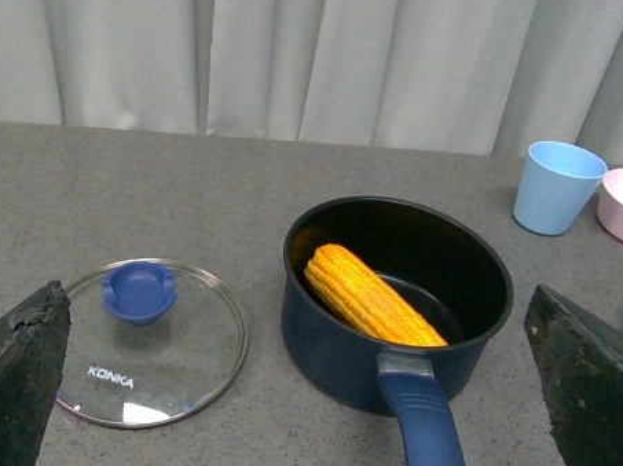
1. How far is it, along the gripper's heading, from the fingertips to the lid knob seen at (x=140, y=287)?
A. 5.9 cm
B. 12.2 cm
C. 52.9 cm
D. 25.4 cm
D
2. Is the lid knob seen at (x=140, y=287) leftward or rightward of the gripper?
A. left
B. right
A
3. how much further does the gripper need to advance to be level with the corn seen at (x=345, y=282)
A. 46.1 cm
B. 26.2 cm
B
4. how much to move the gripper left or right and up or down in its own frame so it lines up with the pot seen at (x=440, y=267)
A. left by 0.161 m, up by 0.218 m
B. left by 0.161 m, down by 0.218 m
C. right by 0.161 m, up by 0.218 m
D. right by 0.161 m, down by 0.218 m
D
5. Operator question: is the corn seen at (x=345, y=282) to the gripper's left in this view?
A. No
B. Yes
A
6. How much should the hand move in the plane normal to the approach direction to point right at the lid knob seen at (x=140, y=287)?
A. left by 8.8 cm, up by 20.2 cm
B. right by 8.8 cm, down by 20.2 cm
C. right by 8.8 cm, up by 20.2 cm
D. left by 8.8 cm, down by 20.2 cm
D
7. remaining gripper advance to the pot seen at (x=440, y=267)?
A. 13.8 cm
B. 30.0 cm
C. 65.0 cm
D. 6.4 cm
B
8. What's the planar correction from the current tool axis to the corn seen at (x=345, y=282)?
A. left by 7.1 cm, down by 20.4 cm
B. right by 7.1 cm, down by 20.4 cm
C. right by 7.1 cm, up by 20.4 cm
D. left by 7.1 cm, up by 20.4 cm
B
